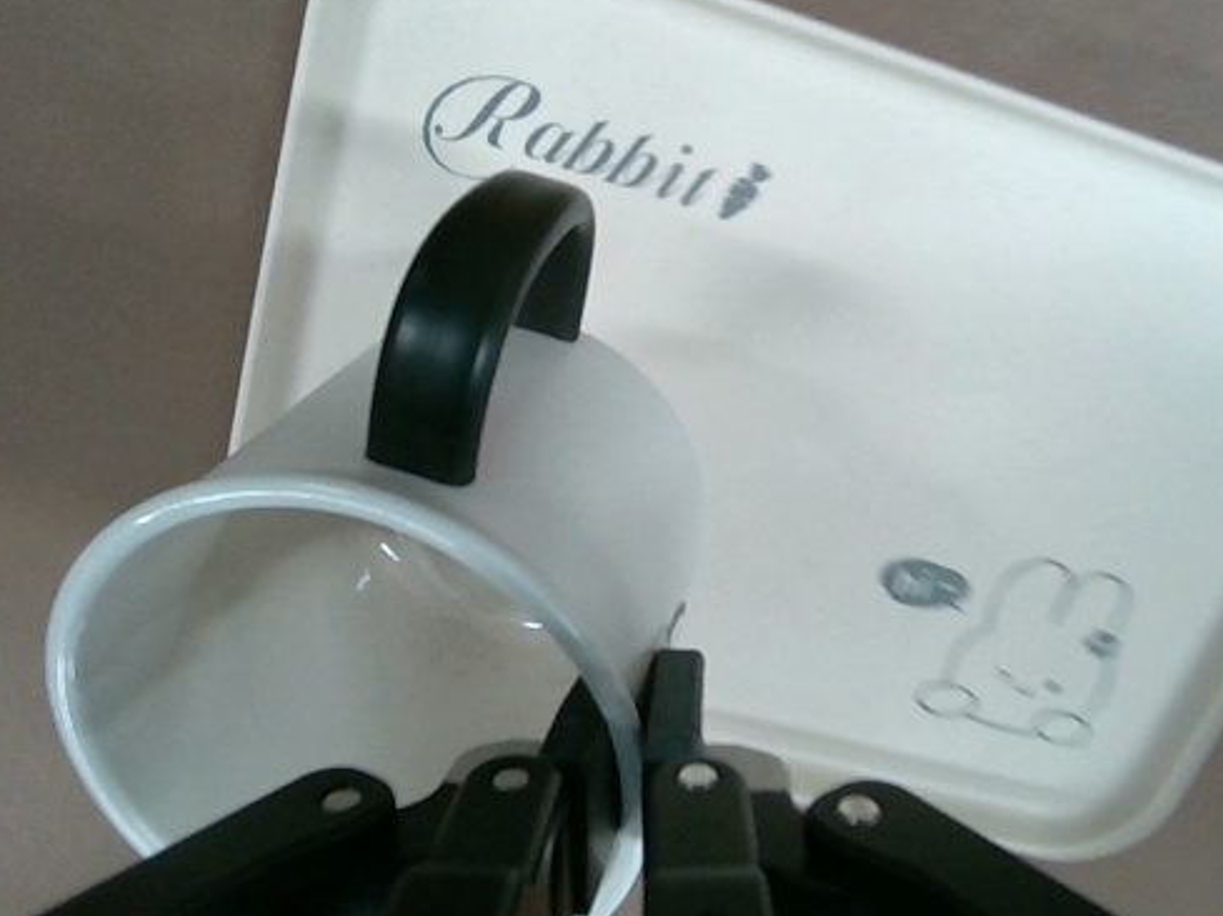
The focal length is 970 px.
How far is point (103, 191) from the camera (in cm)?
24.5
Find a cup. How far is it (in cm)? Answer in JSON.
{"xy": [381, 594], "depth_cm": 21.0}
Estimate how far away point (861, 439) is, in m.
0.272
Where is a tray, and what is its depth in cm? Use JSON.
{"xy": [1044, 389], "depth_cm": 27.0}
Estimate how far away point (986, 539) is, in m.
0.285
